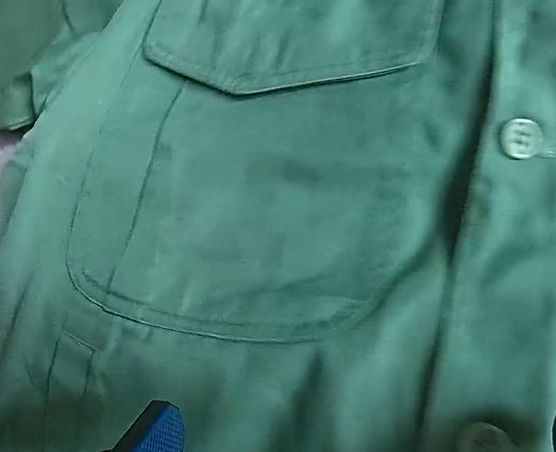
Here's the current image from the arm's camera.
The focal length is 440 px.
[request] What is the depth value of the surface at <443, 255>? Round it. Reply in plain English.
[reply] Maybe 5 inches.
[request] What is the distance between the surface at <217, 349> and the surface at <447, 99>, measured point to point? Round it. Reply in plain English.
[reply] About 4 inches.
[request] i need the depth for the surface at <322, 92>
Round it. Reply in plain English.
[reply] It's roughly 6 inches from the lens.
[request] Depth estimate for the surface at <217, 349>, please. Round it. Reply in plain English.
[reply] Around 5 inches.
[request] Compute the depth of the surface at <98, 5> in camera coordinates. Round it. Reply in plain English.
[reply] Roughly 9 inches.
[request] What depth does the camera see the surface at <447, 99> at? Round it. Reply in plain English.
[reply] Roughly 5 inches.
